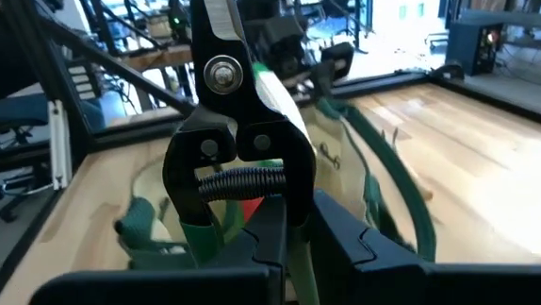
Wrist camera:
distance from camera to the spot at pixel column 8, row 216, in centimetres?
188.2 centimetres.
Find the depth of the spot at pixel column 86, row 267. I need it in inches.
12.6 inches.
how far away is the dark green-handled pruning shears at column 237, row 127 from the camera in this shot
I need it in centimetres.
9.6 centimetres.
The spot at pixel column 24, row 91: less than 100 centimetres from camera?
No.
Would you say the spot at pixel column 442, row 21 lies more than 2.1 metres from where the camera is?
Yes.
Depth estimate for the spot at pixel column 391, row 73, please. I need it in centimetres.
71.6 centimetres.
